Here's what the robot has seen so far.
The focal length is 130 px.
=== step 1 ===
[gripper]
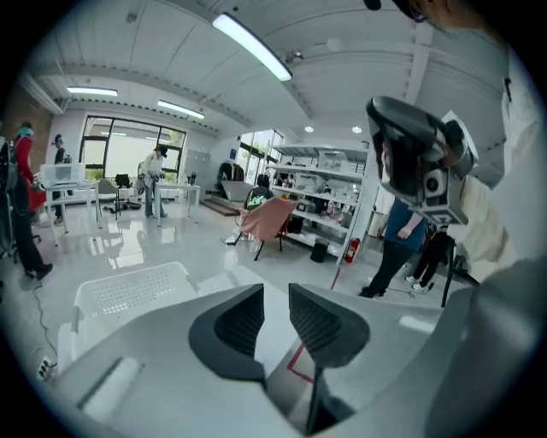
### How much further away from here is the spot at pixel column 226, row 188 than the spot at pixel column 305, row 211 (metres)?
about 1.98 meters

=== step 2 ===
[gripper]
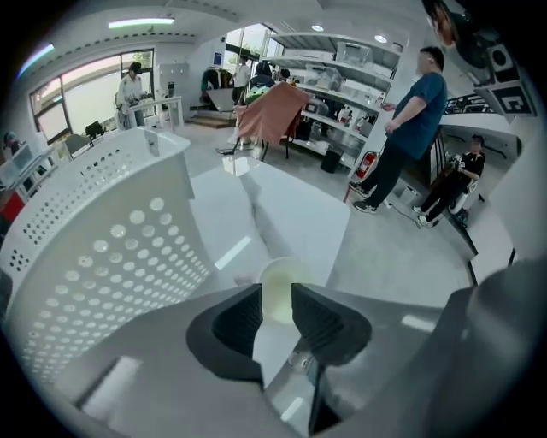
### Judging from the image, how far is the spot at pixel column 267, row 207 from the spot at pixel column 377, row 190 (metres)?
about 1.35 meters

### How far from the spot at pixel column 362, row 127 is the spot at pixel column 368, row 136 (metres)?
about 0.18 meters

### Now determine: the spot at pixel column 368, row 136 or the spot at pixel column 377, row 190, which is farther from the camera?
the spot at pixel column 368, row 136

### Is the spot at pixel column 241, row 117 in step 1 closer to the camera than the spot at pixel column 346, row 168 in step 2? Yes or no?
no

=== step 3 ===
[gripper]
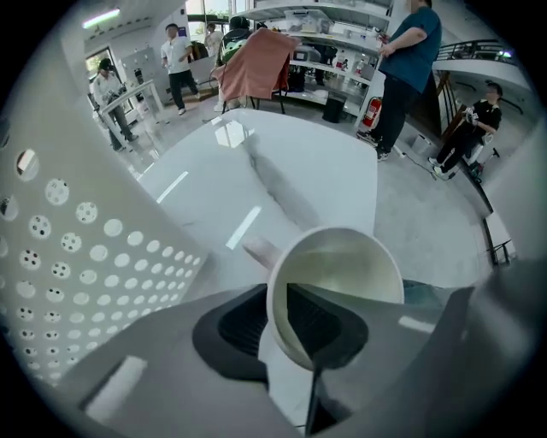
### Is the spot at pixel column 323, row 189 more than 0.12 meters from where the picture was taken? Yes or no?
yes

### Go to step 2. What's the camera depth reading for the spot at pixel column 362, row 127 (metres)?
about 1.29 meters

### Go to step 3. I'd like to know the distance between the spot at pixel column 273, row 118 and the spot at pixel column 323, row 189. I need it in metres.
about 0.29 meters

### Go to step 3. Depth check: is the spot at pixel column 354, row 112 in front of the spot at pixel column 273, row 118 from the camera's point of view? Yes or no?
no

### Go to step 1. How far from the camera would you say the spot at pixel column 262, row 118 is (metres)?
about 2.97 meters

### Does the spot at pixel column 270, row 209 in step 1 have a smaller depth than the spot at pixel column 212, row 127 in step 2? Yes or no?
yes

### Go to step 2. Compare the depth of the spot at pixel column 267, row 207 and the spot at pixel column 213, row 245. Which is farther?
the spot at pixel column 267, row 207

